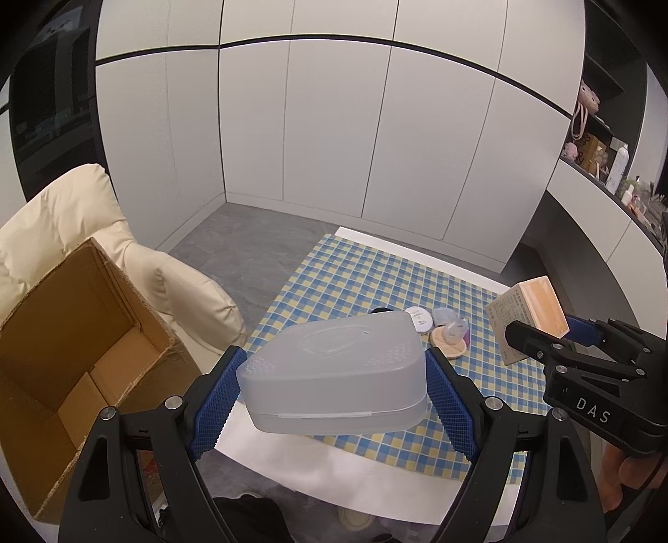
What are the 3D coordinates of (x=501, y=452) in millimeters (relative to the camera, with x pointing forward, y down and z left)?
(47, 47, -47)

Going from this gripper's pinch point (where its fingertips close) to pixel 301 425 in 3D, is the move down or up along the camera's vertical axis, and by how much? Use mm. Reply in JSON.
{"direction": "down", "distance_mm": 26}

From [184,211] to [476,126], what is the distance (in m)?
1.52

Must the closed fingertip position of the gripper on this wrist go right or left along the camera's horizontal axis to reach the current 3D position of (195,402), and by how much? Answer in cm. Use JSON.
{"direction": "left", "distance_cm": 4.6}

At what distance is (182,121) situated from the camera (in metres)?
0.91

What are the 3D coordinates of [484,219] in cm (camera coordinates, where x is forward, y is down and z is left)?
(114.2, -33.2, -79.5)

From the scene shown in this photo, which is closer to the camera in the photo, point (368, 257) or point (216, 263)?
point (368, 257)

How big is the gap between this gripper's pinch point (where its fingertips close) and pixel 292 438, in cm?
23.5

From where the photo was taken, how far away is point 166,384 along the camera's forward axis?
18.7 cm

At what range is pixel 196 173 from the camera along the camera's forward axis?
1170 mm

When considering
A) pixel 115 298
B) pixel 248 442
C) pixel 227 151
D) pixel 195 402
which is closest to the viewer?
pixel 195 402

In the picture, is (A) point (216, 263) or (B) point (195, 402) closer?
(B) point (195, 402)

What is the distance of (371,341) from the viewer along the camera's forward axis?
0.11m

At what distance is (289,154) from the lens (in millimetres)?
1223

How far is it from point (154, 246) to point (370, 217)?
115.6 centimetres

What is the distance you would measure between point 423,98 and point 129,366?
1.32 metres

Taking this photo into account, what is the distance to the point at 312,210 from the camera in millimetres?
1437

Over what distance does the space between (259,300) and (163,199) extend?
2.342 feet

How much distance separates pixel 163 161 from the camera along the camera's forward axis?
2.992ft

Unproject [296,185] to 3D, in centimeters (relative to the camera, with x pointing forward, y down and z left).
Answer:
(134.7, -54.0, 20.0)

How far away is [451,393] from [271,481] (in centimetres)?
74.8

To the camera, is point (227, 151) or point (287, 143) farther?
point (227, 151)

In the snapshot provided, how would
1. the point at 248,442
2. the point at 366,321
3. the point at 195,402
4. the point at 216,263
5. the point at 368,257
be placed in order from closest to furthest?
the point at 195,402
the point at 366,321
the point at 248,442
the point at 368,257
the point at 216,263

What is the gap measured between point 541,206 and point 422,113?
1303 millimetres

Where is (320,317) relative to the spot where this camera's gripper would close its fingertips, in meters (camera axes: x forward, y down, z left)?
(0.300, 0.025, 0.020)

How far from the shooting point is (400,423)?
92 millimetres

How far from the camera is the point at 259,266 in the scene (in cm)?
116.4
